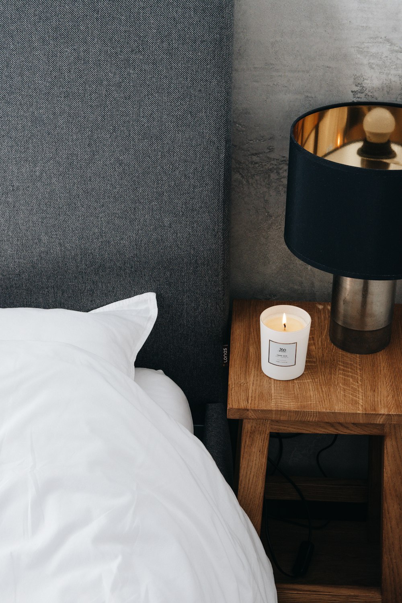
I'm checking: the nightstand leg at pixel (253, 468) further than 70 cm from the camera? Yes.
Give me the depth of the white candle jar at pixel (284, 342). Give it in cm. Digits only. 116.8
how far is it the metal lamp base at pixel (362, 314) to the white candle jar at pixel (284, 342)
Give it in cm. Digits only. 13.6
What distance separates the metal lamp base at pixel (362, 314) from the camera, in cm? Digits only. 122.0
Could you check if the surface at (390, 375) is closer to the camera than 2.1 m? Yes.
